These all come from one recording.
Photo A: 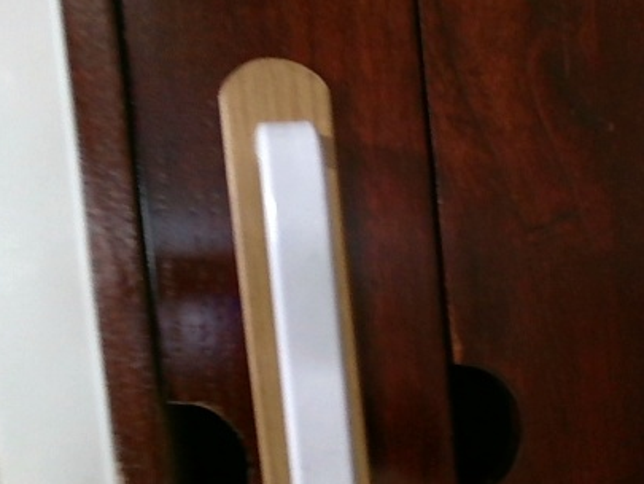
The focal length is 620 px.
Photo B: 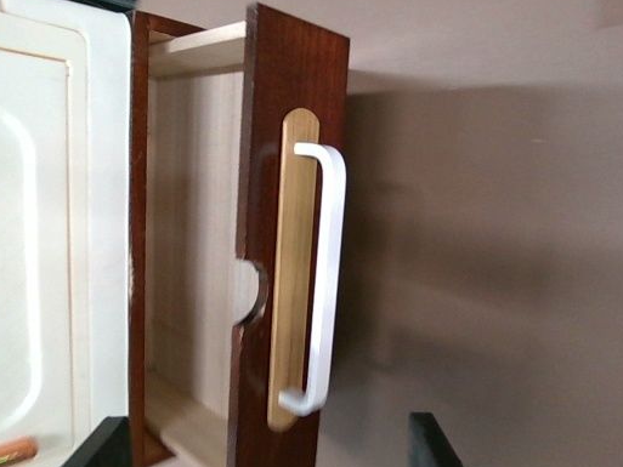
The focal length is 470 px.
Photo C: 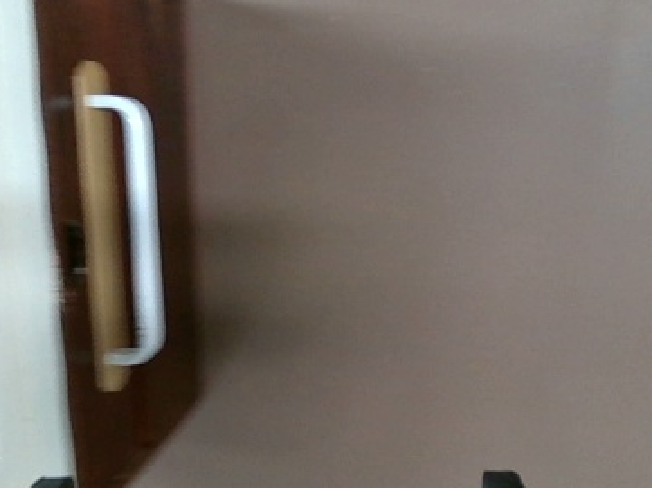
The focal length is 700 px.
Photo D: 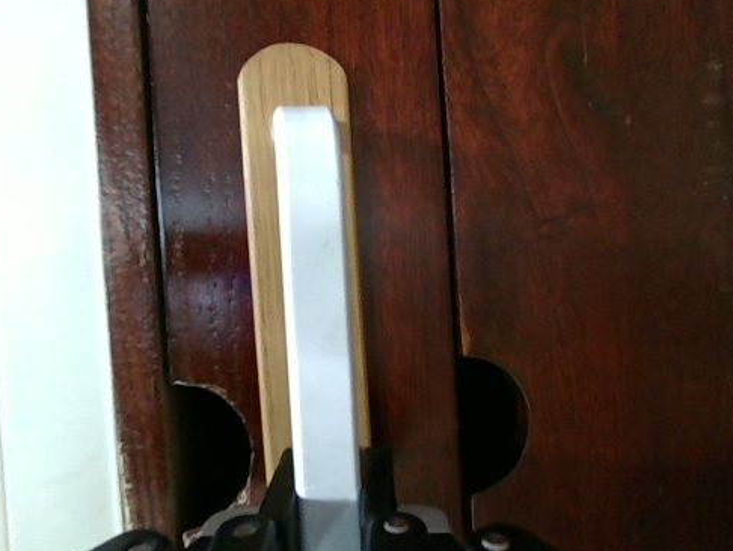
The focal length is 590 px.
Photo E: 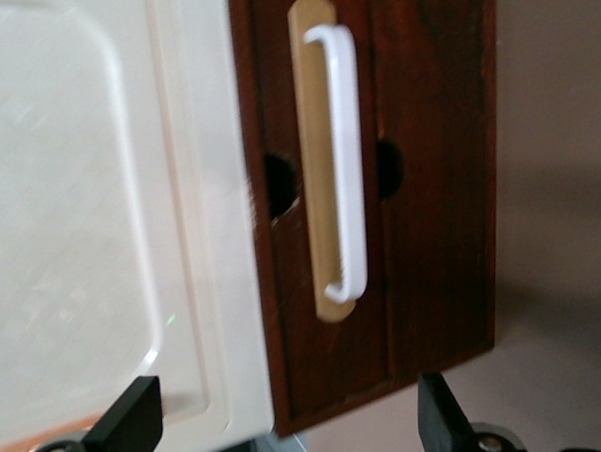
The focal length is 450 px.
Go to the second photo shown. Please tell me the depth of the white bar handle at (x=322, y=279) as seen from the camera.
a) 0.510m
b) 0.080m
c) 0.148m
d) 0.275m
d
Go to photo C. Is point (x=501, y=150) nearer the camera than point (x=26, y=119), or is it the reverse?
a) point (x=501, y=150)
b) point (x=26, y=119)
b
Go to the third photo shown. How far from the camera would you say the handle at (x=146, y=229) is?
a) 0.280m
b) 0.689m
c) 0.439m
c
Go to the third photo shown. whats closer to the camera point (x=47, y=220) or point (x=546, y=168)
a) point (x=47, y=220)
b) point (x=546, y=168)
a
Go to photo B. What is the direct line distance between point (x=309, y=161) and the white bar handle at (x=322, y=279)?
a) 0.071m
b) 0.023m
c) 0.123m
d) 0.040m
a
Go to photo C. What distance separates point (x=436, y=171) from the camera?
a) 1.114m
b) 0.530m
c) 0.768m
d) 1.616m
b
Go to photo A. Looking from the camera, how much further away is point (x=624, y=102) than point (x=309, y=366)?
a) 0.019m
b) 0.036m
b
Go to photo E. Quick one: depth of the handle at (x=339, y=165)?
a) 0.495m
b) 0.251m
b
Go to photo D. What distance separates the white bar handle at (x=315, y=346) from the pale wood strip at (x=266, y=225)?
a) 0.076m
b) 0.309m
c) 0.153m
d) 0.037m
d
